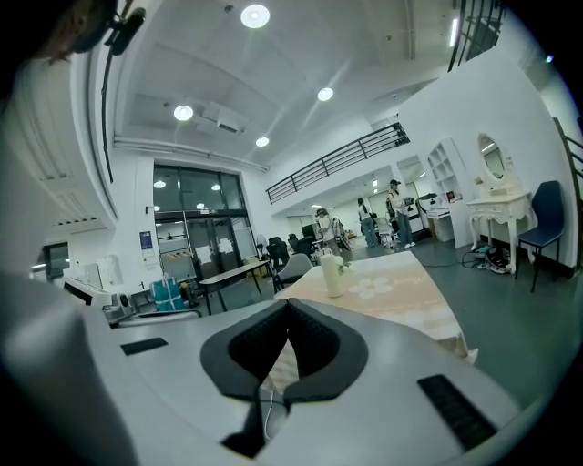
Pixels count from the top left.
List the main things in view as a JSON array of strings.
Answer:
["gripper", "table with patterned cloth", "pale bottle", "white vanity with mirror", "chairs", "people", "black railing", "glass doors", "ceiling lights", "white shelf"]
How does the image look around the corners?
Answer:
Dark, with fisheye distortion.
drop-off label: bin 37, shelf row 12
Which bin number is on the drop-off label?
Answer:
Bin 37
Taking depth into account, what's the distance between the point at (332, 274) and pixel (288, 157)? Measure in m.
Answer:
6.53 metres.
Does the point at (332, 274) appear closer to the camera than pixel (334, 168) in this picture? (yes/no)
Answer:
Yes.
Estimate, in the real 3D scene, the distance from pixel (404, 279) to pixel (248, 288). Measure in m.
Answer:
3.94 metres.
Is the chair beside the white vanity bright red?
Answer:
No, it's dark blue.
